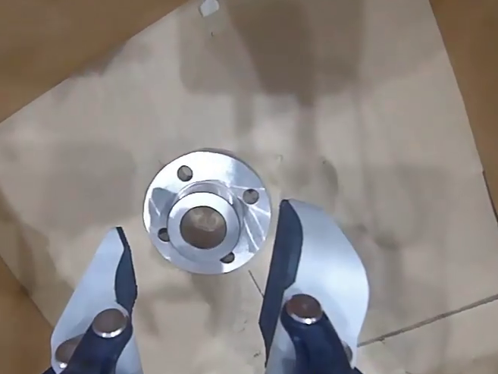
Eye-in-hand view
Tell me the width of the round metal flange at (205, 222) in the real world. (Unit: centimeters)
5.7 cm
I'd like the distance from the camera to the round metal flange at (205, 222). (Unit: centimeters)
16.0 cm
